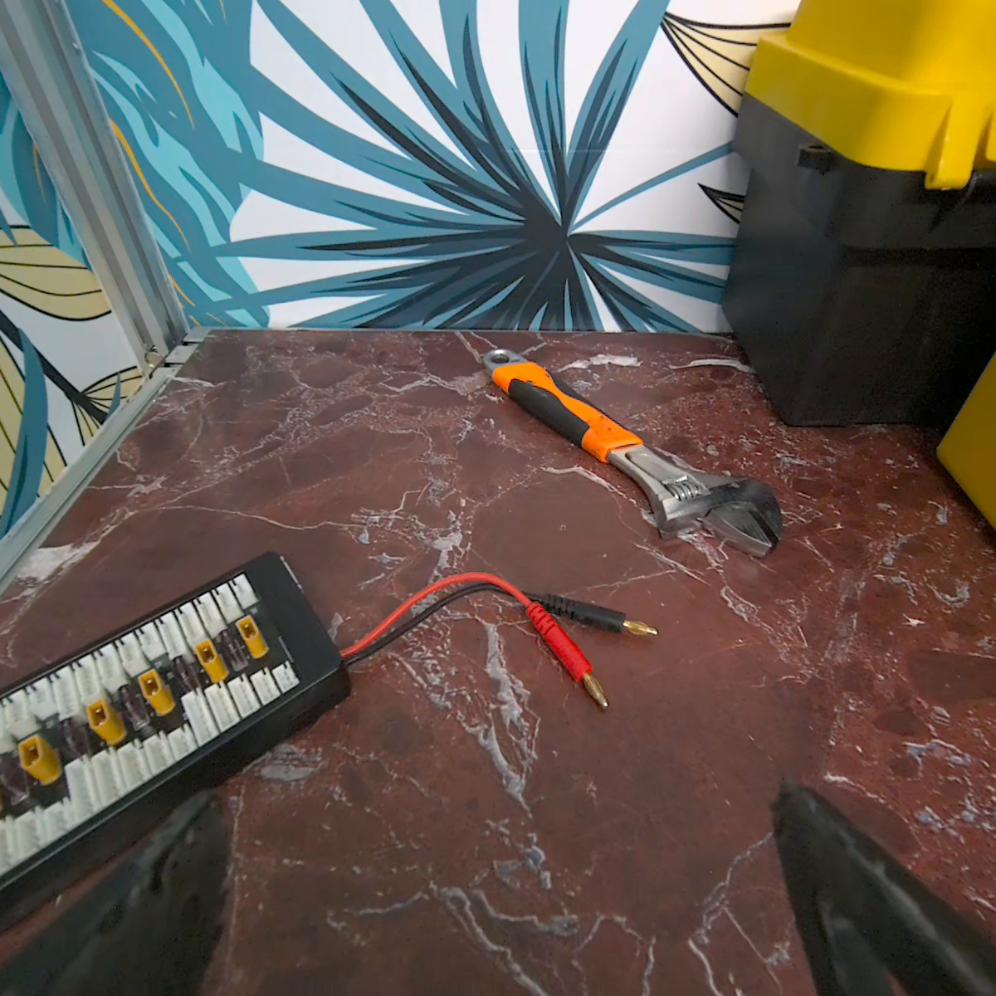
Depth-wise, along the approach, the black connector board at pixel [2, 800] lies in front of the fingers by 2.0 in.
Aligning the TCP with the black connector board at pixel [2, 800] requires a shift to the left.
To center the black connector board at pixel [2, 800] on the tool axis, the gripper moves 6.0 in left and 2.6 in down.
